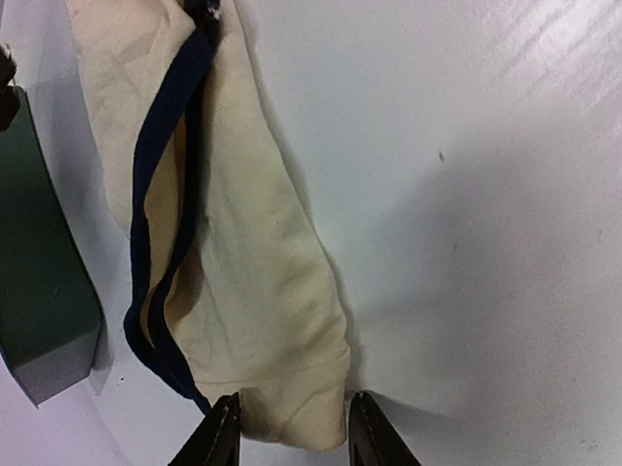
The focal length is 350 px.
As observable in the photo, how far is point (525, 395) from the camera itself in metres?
0.065

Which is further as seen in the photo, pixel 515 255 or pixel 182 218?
pixel 182 218

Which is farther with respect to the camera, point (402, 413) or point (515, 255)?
point (402, 413)

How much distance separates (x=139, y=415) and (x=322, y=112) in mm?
303

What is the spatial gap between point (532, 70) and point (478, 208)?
29mm

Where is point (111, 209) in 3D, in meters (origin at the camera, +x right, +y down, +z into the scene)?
(-0.065, -0.008, 0.103)

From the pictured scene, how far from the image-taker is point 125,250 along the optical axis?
0.167m

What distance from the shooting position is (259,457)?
143 millimetres

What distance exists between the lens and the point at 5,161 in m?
0.214

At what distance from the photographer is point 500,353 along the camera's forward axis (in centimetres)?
6.7

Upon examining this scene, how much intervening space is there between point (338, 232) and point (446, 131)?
0.115 ft

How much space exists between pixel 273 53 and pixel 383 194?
0.046 m

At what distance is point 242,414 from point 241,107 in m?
0.087

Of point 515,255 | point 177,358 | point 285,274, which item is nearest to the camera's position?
point 515,255

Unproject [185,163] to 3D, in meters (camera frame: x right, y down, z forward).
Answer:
(-0.034, -0.019, 0.091)

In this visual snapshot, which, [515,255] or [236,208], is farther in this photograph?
[236,208]

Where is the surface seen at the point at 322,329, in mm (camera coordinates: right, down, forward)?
(3, 23, 83)

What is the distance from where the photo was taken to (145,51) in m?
0.085

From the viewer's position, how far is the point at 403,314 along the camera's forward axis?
0.080 m

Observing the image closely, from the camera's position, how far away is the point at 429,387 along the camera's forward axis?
3.15 inches

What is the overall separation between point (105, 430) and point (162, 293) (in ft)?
1.776

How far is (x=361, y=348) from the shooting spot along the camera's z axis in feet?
0.295

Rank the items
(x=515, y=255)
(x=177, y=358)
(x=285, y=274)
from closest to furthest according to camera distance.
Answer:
(x=515, y=255) → (x=285, y=274) → (x=177, y=358)
